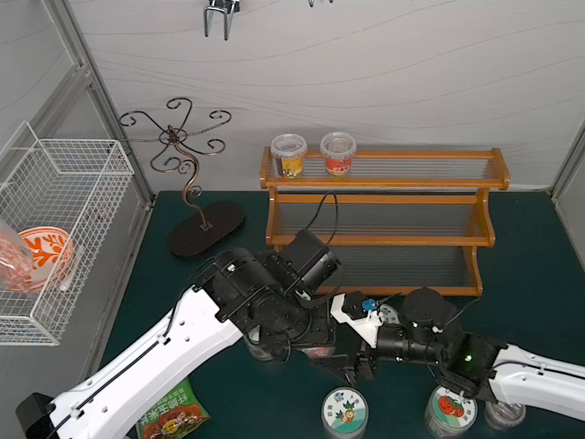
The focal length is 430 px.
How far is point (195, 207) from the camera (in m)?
1.086
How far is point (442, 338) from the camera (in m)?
0.576
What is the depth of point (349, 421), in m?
0.762
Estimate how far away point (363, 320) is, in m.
0.605
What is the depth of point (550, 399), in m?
0.518
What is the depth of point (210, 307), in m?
0.441
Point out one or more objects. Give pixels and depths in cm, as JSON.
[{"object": "small clear red seed container", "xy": [338, 148], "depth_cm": 83.5}, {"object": "small clear yellow seed container", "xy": [288, 150], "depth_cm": 82.4}, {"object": "black metal jewelry stand", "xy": [189, 238], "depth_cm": 113.0}, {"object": "jar with carrot lid", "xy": [345, 409], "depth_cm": 77.4}]
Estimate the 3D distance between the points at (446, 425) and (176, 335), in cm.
54.2
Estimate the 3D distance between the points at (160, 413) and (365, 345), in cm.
44.2
